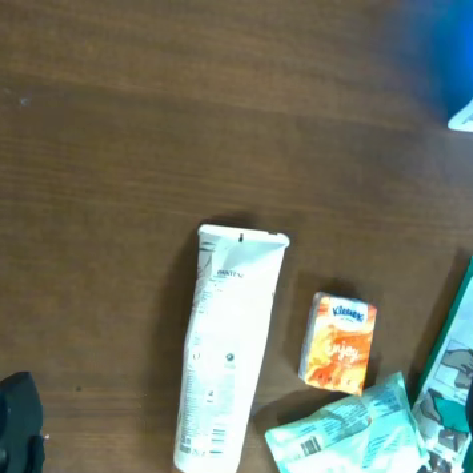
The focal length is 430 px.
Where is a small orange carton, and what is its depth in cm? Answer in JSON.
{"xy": [340, 333], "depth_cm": 35.6}
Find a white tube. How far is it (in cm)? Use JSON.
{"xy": [239, 261], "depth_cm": 34.2}
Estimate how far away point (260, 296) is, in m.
0.340
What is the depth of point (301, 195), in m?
0.388
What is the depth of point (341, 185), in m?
0.396
